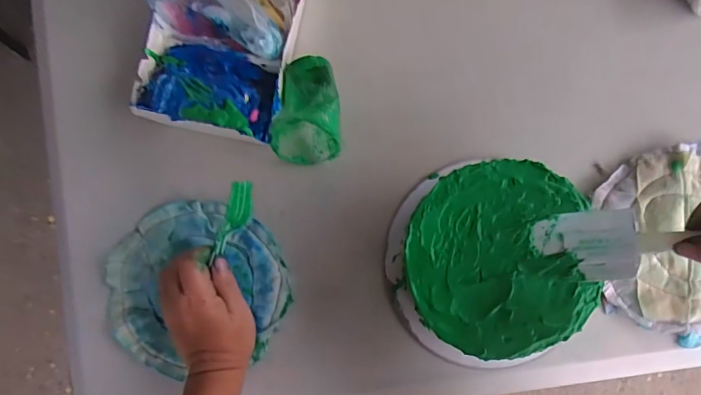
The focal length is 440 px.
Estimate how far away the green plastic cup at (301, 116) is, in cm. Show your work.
Opposite edges: (306, 55), (306, 165)
Actual size ~ 10.1 cm
Size in pixels = 165 - 55 = 110 px
Depth = focal length * actual size / size in pixels = 440 * 10.1 / 110 = 40.4 cm
